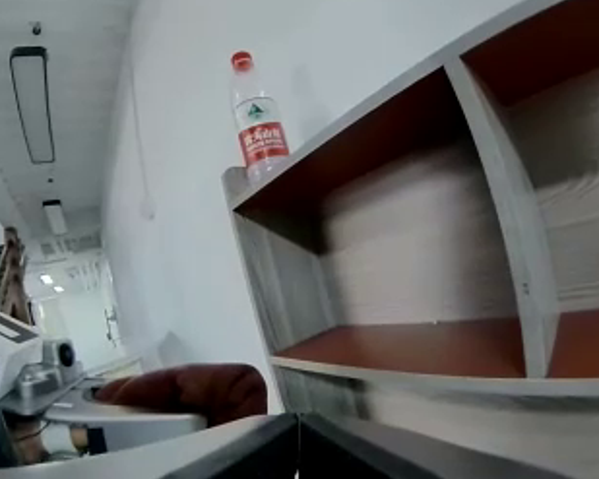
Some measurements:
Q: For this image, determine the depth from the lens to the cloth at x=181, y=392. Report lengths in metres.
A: 0.163m
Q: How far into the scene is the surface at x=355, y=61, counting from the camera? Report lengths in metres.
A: 0.362m
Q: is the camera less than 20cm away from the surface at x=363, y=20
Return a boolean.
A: False
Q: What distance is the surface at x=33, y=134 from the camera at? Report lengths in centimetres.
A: 179.2cm
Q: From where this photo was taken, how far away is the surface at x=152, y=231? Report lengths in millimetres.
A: 1282mm
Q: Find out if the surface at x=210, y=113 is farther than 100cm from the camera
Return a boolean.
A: False
